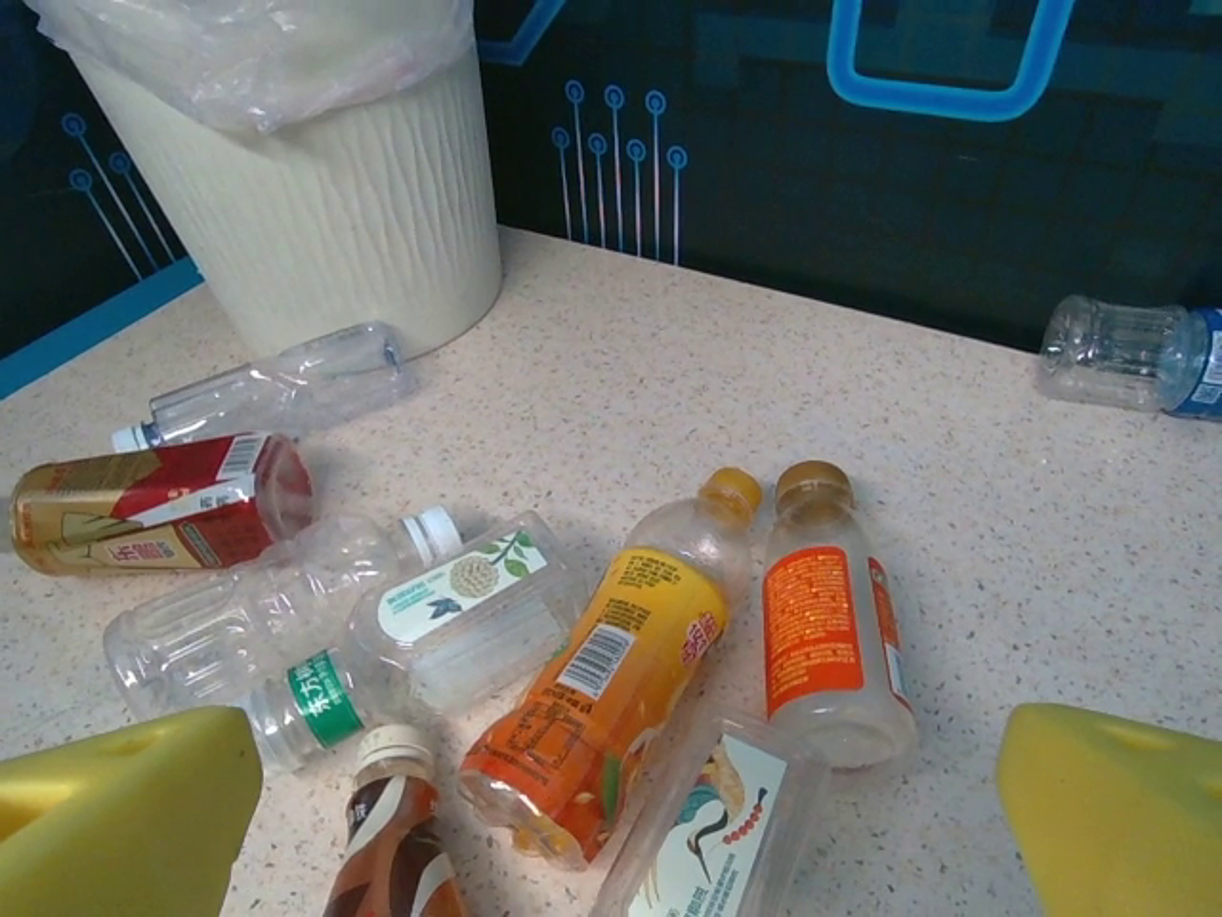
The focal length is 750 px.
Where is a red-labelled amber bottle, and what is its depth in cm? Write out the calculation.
Location: (153, 507)
Opposite edges: (151, 449), (170, 569)
Size in pixels = √((170 − 151)² + (569 − 449)²) = 121 px
Physical size ≈ 6.7 cm
Depth = focal length × physical size ÷ size in pixels = 750 × 6.7 ÷ 121 = 41.5 cm
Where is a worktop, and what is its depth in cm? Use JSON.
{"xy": [993, 554], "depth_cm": 39.8}
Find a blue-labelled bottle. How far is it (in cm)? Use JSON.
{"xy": [1137, 354], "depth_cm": 43.9}
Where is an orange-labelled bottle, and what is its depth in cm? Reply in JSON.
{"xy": [831, 621], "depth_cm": 30.6}
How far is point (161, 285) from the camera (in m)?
0.679
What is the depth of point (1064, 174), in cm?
45.6
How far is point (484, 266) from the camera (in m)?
0.574
